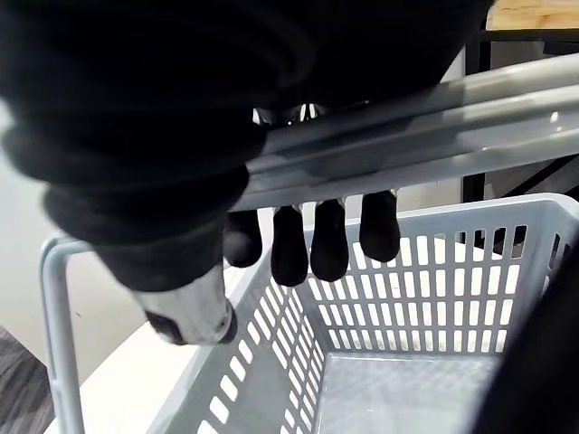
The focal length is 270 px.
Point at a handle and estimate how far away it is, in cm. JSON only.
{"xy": [406, 117], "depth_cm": 8.1}
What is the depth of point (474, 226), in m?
0.232
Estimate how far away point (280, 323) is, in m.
0.276
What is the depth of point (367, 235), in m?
0.110
